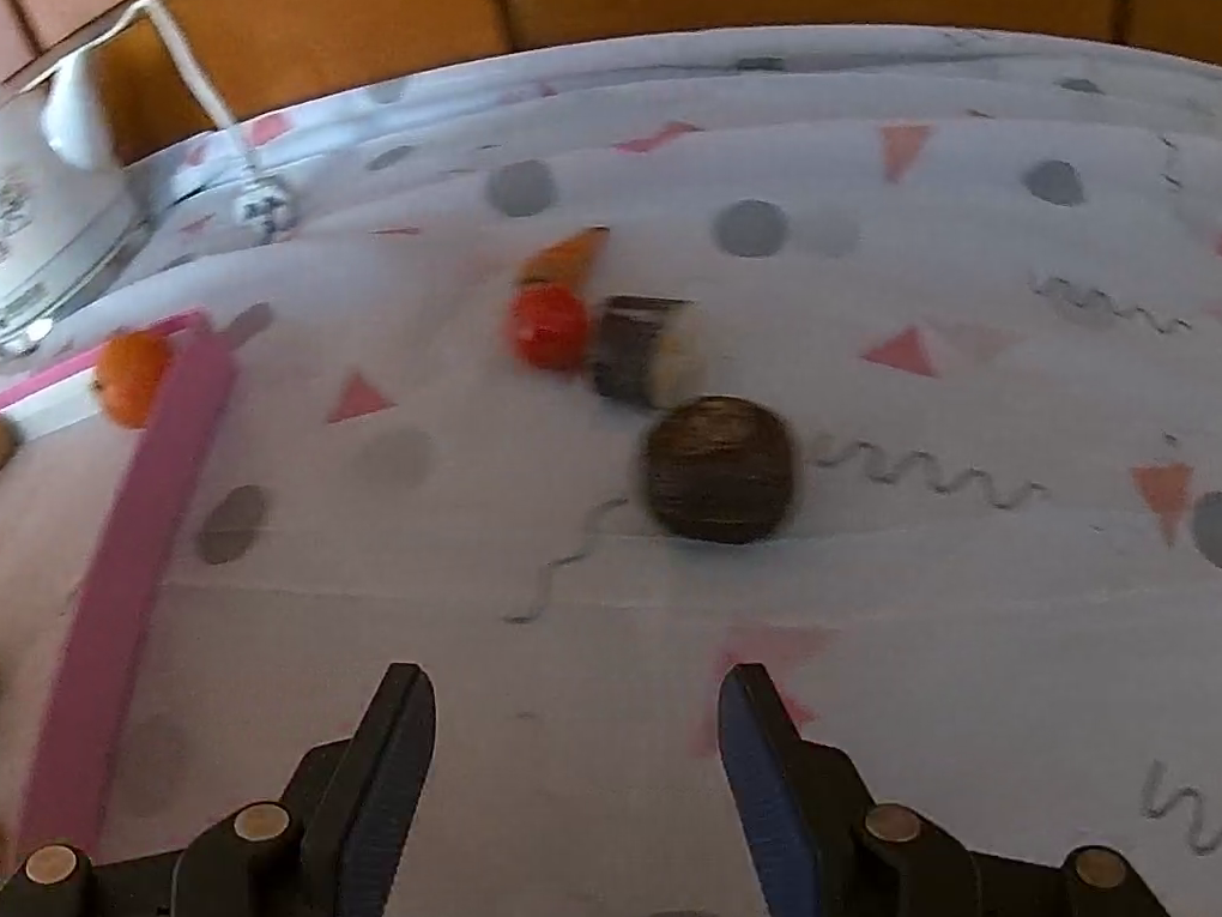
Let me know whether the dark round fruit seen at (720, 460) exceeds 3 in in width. no
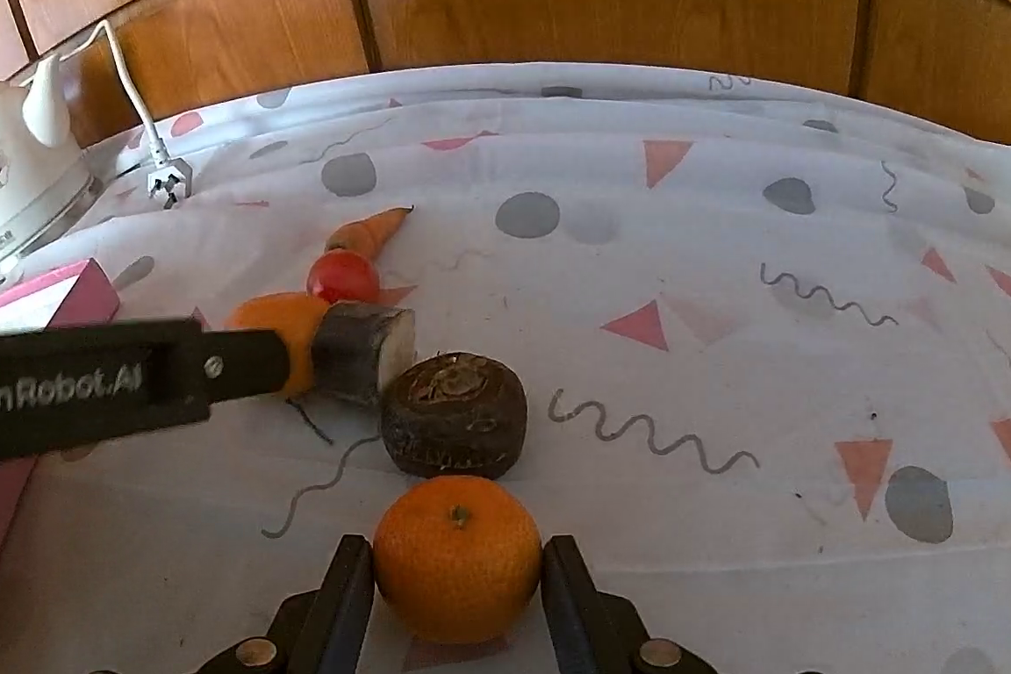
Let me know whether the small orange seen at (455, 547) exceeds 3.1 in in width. no
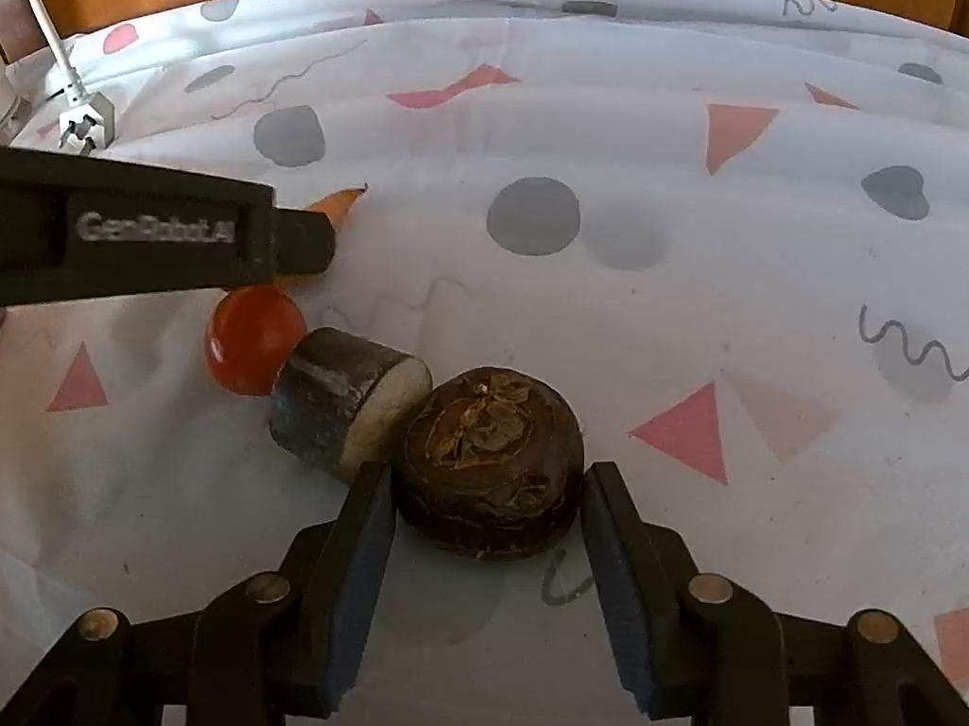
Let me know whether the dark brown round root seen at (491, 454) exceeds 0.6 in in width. yes
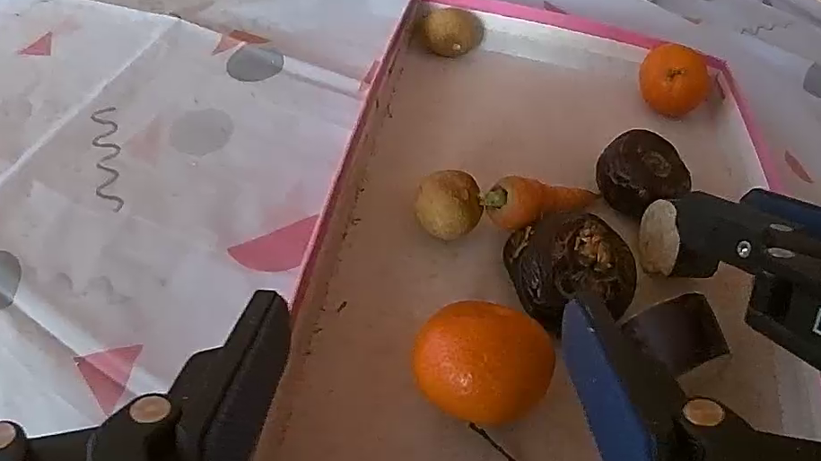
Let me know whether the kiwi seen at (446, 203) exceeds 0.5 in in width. yes
